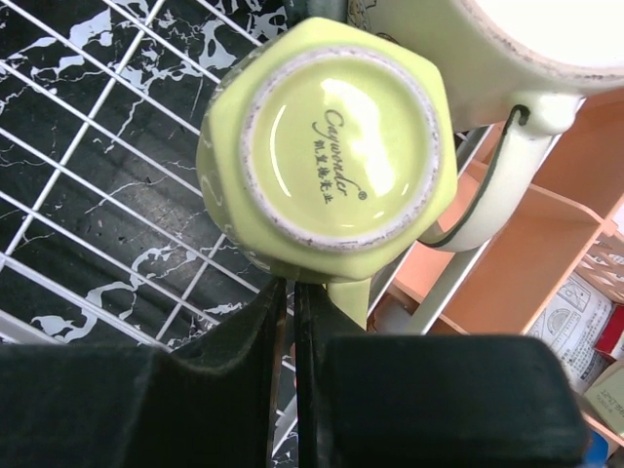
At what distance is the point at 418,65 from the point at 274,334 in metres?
0.080

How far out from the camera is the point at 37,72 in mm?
217

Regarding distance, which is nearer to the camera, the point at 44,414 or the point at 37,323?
the point at 44,414

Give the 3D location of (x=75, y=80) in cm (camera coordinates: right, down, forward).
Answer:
(-13.8, -9.1, 22.0)

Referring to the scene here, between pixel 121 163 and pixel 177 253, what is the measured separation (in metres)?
0.064

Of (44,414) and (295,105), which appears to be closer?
(44,414)

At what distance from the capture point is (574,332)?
26.5cm

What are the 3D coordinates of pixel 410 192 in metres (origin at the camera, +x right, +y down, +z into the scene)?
(0.024, -0.011, 0.092)

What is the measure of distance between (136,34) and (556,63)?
22.0 centimetres

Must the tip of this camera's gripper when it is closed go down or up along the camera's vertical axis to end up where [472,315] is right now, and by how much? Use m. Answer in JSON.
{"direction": "down", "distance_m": 0.028}

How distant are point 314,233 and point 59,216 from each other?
20.9cm

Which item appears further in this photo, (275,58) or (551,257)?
(551,257)

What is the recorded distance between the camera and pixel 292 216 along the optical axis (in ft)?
0.293

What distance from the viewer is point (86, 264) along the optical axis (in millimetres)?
237

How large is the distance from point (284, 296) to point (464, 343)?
0.100m

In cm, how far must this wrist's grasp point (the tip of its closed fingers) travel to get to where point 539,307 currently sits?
12.1

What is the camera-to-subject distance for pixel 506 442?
2.8cm

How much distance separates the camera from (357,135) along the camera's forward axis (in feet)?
0.293

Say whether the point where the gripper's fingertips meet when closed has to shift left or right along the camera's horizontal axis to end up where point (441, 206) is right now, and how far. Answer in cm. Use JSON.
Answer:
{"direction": "right", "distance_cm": 4.1}

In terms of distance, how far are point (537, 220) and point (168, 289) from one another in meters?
0.225

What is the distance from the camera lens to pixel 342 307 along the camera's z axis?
0.119m

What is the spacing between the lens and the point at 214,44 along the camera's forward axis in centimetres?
22.6

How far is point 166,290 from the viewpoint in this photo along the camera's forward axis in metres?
0.243

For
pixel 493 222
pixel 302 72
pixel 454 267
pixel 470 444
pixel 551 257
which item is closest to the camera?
pixel 470 444

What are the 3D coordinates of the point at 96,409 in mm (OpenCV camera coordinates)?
(-17, 13, 30)

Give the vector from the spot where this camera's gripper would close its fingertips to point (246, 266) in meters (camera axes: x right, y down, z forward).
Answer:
(-0.035, 0.002, 0.098)

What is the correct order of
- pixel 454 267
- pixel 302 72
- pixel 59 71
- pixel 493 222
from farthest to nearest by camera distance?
pixel 59 71
pixel 454 267
pixel 493 222
pixel 302 72
